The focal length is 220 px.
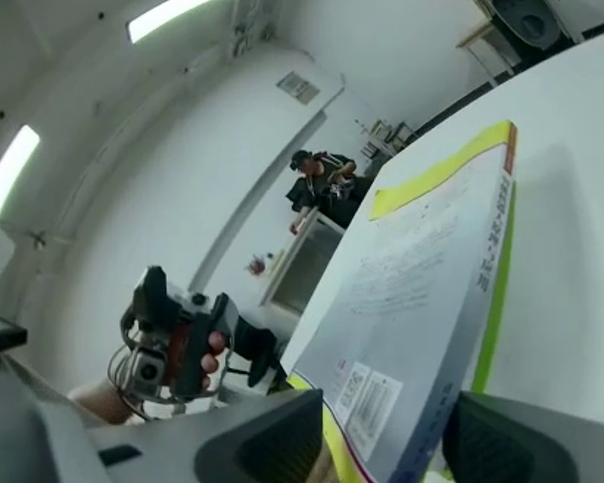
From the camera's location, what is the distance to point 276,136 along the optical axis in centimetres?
306.5

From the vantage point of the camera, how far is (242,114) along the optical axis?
9.798 ft

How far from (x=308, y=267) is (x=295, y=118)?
211.8 centimetres

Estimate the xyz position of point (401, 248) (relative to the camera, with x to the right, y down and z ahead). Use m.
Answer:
(0.080, 0.004, 0.169)

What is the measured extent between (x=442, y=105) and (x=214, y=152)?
312.8 centimetres

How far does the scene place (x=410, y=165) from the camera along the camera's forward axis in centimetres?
41.6

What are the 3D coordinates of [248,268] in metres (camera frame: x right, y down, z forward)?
(-0.546, 0.263, 2.316)

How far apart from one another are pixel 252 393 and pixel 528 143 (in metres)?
3.216

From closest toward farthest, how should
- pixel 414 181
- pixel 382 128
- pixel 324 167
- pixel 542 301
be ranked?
pixel 542 301 → pixel 414 181 → pixel 324 167 → pixel 382 128

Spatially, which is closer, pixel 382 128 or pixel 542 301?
pixel 542 301

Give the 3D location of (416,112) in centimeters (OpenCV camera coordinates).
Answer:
(161.4, -210.9, 301.4)

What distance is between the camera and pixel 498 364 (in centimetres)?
7.9

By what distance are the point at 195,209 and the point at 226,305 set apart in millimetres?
2782

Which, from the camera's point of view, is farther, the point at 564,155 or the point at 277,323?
the point at 277,323

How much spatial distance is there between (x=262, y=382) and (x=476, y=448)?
308.9 centimetres

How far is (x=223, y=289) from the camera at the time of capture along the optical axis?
8.876 ft

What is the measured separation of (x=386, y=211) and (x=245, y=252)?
8.881ft

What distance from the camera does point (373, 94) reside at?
326.5cm

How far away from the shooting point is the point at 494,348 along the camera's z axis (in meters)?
0.087

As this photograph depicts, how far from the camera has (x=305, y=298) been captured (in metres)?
2.897

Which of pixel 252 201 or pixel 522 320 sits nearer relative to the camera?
pixel 522 320

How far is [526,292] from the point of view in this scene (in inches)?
3.40

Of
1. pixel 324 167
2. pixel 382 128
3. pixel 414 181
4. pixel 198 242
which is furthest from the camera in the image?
pixel 382 128
